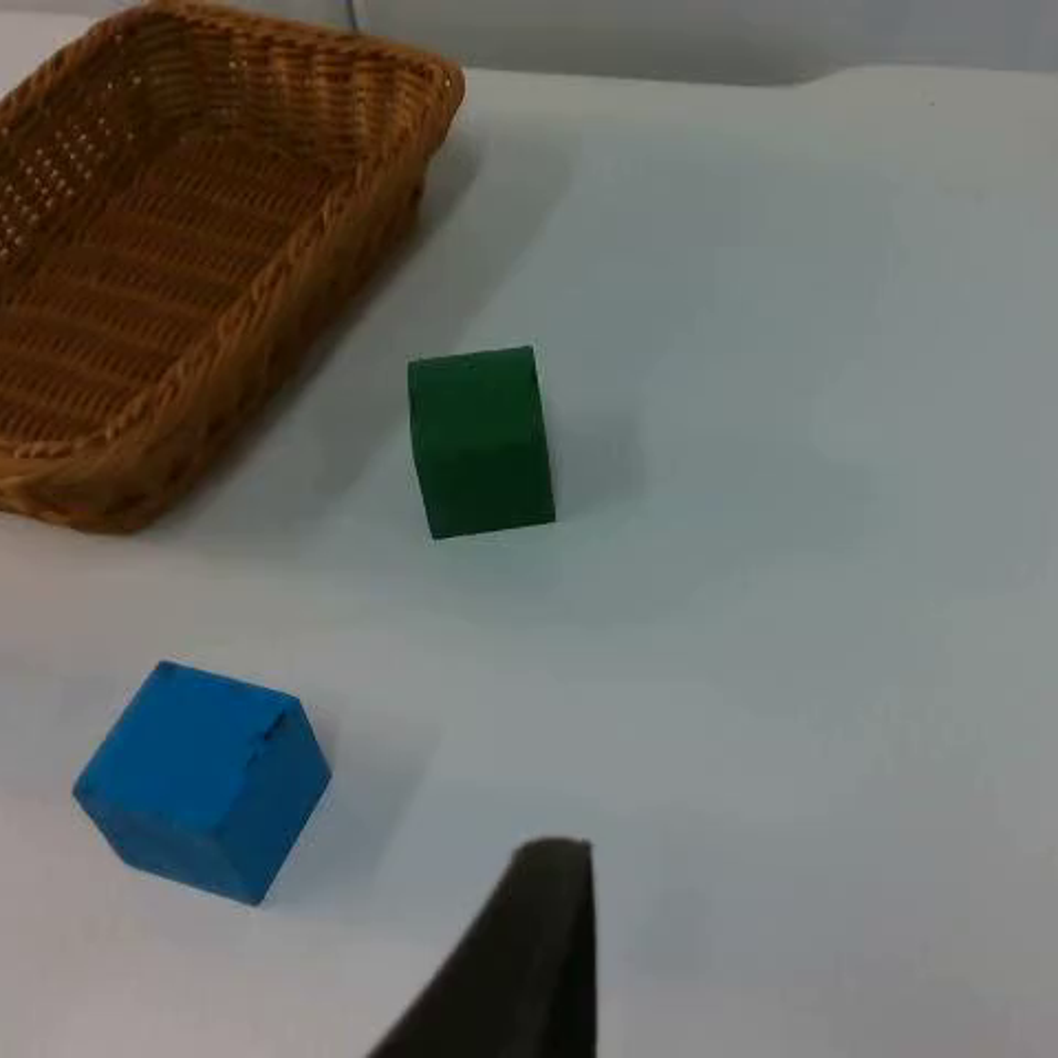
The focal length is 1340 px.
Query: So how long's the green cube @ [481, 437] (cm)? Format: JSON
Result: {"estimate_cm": 6.8}
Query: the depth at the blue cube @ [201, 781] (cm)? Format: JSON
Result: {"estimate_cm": 39.3}
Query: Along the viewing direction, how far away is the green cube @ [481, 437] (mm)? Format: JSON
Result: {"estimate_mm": 483}
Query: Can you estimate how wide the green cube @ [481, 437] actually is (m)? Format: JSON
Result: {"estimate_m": 0.049}
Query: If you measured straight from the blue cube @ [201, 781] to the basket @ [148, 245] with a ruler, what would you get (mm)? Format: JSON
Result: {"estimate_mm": 326}
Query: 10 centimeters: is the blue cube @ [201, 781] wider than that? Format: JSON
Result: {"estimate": false}
